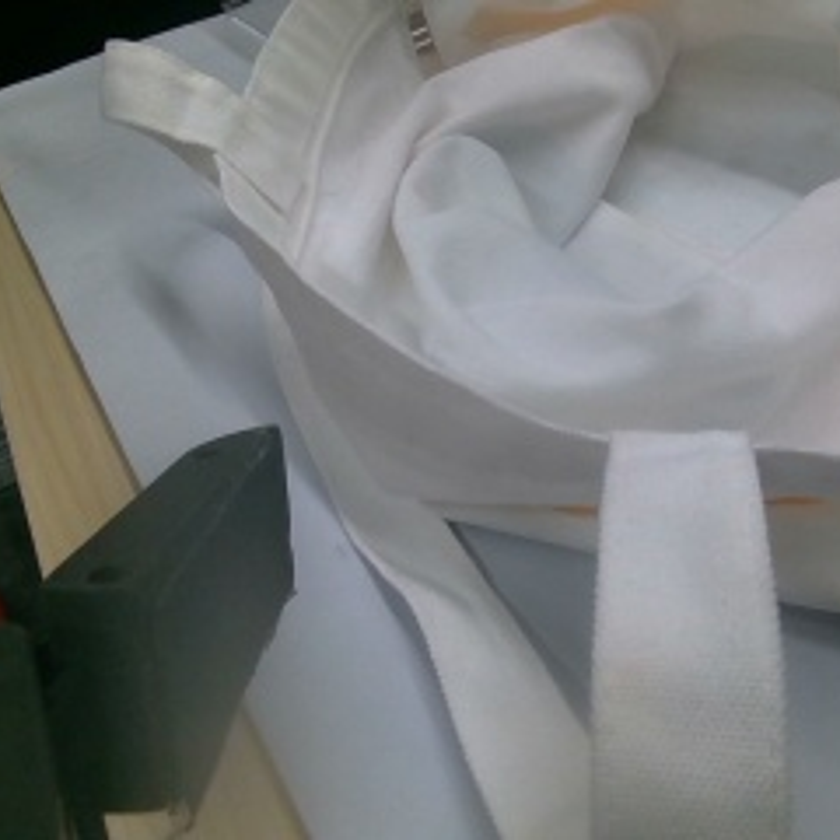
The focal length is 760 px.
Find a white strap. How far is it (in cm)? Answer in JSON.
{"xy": [687, 656], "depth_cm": 9.5}
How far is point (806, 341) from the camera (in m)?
0.173
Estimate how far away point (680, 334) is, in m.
0.161
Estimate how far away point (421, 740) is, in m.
0.161
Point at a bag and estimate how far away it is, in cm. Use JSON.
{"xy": [677, 239], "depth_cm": 25.8}
